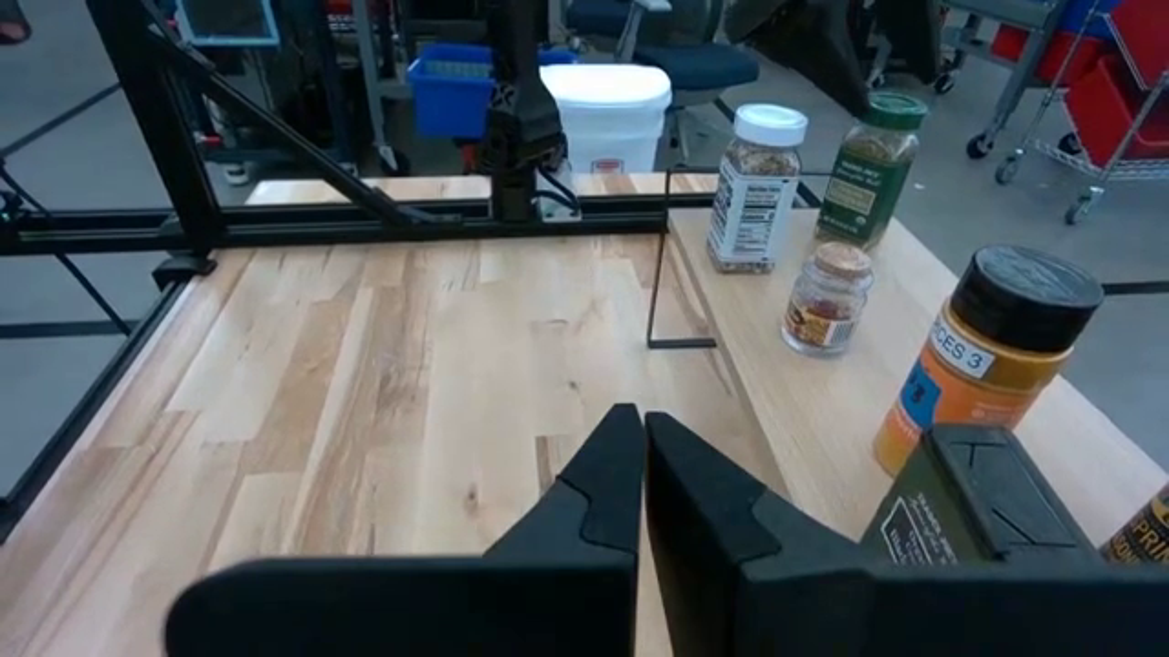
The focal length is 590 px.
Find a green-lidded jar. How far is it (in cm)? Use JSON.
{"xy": [879, 146], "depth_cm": 41.1}
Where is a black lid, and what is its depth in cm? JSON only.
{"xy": [1029, 298], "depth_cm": 21.3}
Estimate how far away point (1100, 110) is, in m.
2.488
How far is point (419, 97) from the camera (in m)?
1.953
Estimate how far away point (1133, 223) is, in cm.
256.1
